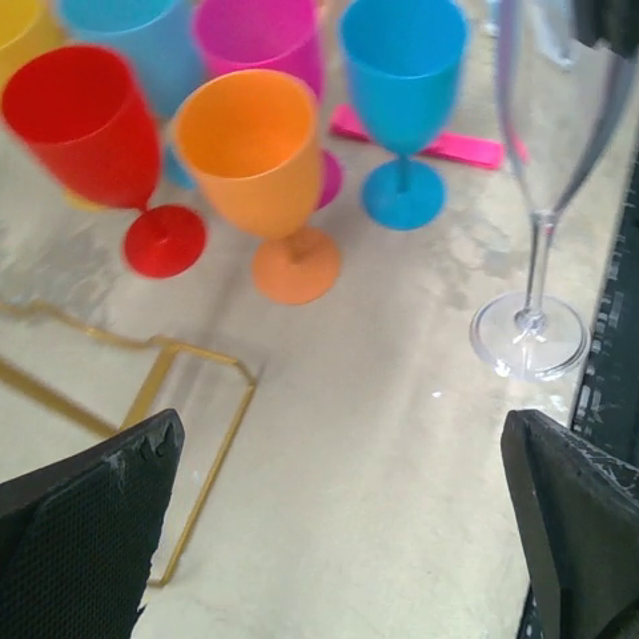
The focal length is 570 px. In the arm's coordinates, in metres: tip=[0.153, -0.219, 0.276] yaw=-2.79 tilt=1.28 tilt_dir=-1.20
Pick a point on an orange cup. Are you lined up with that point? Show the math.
Orange cup: pixel (244, 123)
Where the gripper would land if lowered straight down: (396, 531)
Error right in the image ≈ -0.091 m
Error up in the image ≈ 0.238 m
Image right, in the arm's axes = (cos(yaw), sin(yaw)) = (cos(-2.79), sin(-2.79)) = (-0.939, -0.344)
Image up, in the arm's axes = (-sin(yaw), cos(yaw)) = (0.344, -0.939)
Move = error right × image right + error up × image up = -0.091 × (-0.939, -0.344) + 0.238 × (0.344, -0.939) = (0.167, -0.192) m
New position = tip + move = (0.153, -0.219) + (0.167, -0.192) = (0.320, -0.411) m
Length of the move = √(0.167² + (-0.192)²) = 0.254 m
Lined up (within 0.02 m)? 0.254 ≥ 0.02, so no
